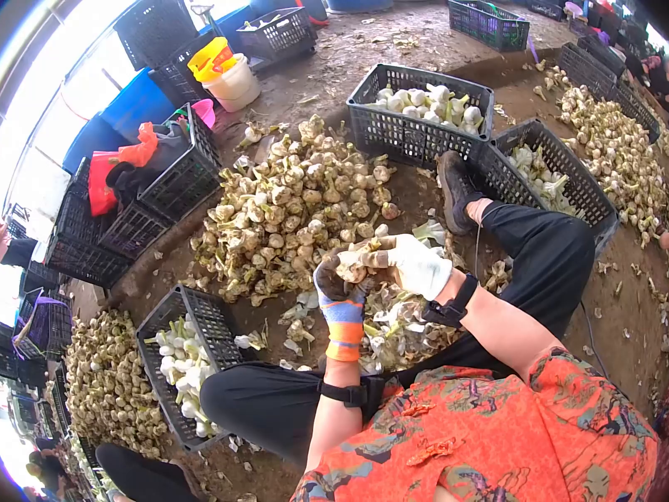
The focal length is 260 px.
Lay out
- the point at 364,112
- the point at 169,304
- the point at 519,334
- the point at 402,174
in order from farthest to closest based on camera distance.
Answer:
the point at 402,174
the point at 364,112
the point at 169,304
the point at 519,334

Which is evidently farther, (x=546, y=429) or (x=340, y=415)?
(x=340, y=415)

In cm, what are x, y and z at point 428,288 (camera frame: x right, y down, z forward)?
(13.3, 5.3, 34.7)

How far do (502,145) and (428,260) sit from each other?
1.885 ft

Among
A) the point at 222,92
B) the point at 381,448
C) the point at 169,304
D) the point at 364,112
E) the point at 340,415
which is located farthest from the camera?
the point at 222,92

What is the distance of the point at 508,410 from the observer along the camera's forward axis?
0.565 feet

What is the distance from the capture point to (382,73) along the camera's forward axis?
77.1 cm

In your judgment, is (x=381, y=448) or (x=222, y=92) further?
(x=222, y=92)

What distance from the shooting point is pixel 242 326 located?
30.53 inches

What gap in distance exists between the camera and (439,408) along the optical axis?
0.249 meters

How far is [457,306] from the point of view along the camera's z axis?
332 mm

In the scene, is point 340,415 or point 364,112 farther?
point 364,112

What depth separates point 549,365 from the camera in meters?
0.188

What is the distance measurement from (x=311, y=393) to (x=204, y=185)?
31.08 inches

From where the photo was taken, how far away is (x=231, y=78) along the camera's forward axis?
2.876ft

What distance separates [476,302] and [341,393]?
0.242 m

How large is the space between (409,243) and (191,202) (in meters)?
0.931

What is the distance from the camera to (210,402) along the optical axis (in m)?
0.349

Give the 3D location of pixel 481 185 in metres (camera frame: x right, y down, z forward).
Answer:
(0.470, -0.215, 0.715)

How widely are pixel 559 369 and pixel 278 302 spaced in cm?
75.2

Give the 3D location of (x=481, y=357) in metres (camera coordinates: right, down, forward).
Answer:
(0.255, 0.185, 0.368)

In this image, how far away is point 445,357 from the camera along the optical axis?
1.296ft

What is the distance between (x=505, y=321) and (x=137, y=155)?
3.641 ft
